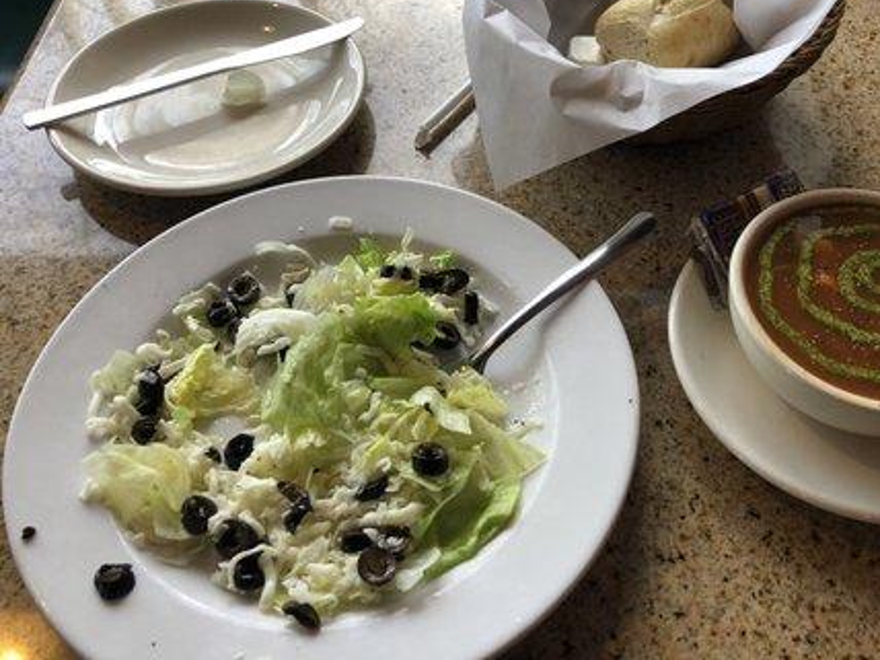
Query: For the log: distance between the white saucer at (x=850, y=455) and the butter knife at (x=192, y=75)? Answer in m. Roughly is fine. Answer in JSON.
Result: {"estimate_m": 0.41}
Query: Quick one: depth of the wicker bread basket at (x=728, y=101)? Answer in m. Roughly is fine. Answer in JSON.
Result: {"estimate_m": 0.72}
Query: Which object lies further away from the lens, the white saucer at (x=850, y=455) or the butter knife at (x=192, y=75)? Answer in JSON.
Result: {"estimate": "butter knife"}
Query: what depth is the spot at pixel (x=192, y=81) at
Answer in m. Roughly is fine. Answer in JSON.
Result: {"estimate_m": 0.80}
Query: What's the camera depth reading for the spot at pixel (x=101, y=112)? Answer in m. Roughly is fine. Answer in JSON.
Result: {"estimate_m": 0.79}
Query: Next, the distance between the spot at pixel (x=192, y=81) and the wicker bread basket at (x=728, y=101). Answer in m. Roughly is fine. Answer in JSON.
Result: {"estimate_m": 0.30}
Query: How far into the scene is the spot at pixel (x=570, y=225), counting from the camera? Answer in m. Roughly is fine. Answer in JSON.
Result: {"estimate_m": 0.76}
